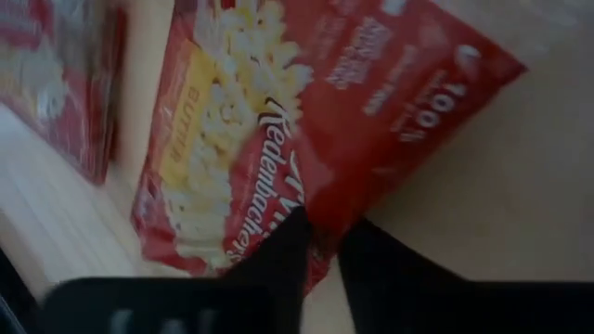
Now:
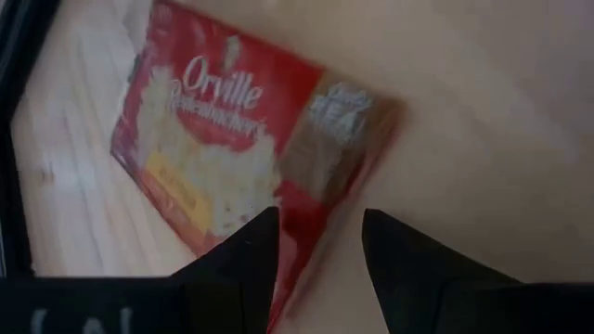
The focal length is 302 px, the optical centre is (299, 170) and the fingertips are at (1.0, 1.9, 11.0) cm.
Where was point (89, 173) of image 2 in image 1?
out of view
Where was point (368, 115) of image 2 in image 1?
[93, 3]
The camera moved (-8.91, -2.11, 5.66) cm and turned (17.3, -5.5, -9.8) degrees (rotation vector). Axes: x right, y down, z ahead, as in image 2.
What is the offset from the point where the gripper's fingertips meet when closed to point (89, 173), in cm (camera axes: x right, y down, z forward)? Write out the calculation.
Match in image 1: out of view, so can't triangulate
Estimated depth: about 24.2 cm
Right of the camera: about -17.0 cm
Down from the camera: about 0.3 cm
From the fingertips = (right, down, depth) - fingertips = (-17.0, 0.3, 24.2) - (1.0, 1.9, 11.0) = (-18.0, -1.6, 13.2) cm
Is that point where the fingertips would close? no
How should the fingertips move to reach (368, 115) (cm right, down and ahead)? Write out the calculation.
Match in image 1: (93, 3)
Lens distortion: small
Corrected for the turn = (93, 3) rotated by (-17.3, 5.5, 9.8) degrees = (172, 89)
Shift in x = 172 - 368 = -196 px
Pixels from centre = 172 - 299 = -127 px
Depth = (focal length * move right - pixels from centre * move ahead) / shift = (302 * (-8.91) - (-127) * 5.66) / (-196) = (-2690.82 - (-718.82)) / (-196) = -1972 / (-196) = 10.1 cm
Right of the camera = (x - centre x) * depth / focal length = (368 - 299) * 10.1 / 302 = 2.3 cm
Down from the camera = (y - centre y) * depth / focal length = (115 - 170) * 10.1 / 302 = -1.8 cm
From the fingertips = (right, down, depth) - fingertips = (2.3, -1.8, 10.1) - (1.0, 1.9, 11.0) = (1.3, -3.7, -0.9) cm
Is that point where the fingertips would close? no
